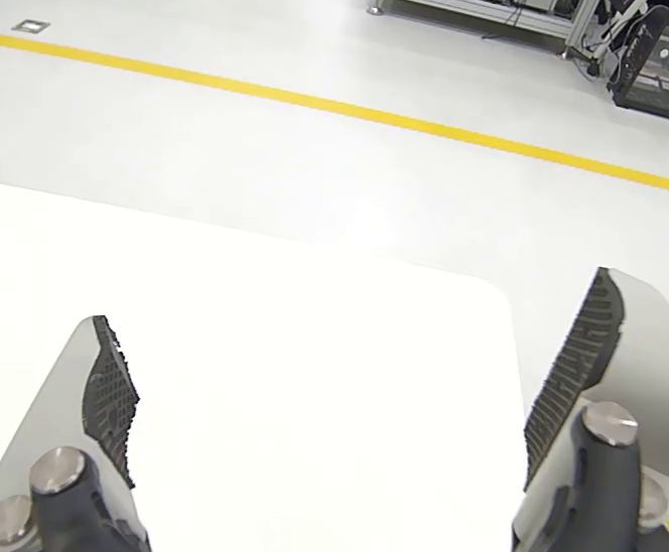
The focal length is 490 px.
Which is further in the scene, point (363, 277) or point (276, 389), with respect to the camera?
point (363, 277)

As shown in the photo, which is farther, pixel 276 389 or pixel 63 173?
pixel 63 173

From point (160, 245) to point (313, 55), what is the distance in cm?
208.7

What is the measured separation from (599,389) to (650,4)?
3114 mm

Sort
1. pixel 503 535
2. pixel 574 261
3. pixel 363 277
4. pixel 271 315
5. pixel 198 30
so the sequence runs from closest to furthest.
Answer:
pixel 503 535, pixel 271 315, pixel 363 277, pixel 574 261, pixel 198 30

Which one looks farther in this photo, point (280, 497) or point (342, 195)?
point (342, 195)

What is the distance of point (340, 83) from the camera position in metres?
2.11

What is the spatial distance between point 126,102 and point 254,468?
73.14 inches

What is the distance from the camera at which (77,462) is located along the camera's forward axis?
0.08 meters

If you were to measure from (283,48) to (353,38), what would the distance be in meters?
0.39

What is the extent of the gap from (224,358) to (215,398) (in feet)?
0.11

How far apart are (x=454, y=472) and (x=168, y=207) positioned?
134.4 centimetres

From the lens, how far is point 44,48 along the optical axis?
206.2cm

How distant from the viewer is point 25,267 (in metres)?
0.40

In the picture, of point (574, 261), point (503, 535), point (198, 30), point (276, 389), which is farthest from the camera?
point (198, 30)

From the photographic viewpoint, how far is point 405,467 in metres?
0.31

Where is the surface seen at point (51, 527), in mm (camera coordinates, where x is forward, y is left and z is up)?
(71, 42, -37)

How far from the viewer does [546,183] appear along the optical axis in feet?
5.83

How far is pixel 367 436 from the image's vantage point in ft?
1.07

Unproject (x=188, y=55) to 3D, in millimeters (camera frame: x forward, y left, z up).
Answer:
(2134, 640, 934)

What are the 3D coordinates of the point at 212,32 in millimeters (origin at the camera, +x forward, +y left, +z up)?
(2306, 585, 1119)

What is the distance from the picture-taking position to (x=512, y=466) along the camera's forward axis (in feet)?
1.05

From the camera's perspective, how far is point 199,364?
1.157 feet
